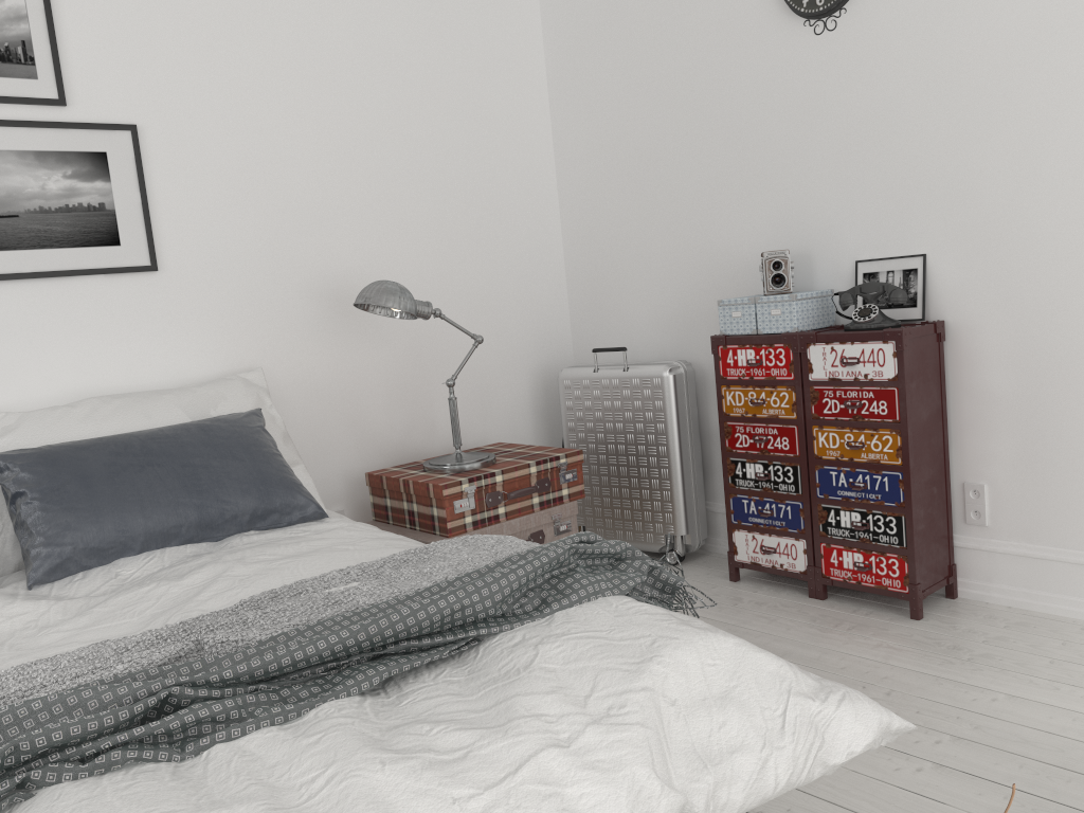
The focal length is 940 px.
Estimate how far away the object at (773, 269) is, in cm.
335.4
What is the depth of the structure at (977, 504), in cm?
308.5
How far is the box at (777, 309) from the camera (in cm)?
338.2
